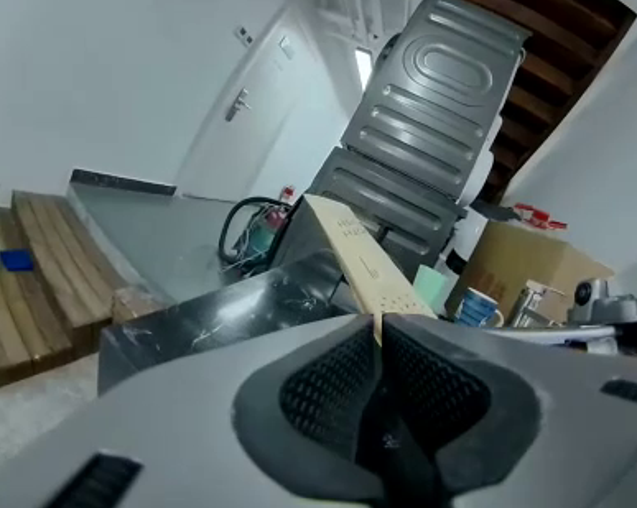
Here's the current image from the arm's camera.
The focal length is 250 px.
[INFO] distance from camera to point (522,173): 5.8 ft
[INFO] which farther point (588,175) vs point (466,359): point (588,175)
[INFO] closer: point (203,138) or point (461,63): point (461,63)
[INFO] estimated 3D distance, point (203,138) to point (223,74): 1.8 ft
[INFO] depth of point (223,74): 5.5 ft
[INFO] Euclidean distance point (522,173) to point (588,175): 3.3 ft
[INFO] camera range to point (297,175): 12.3 ft
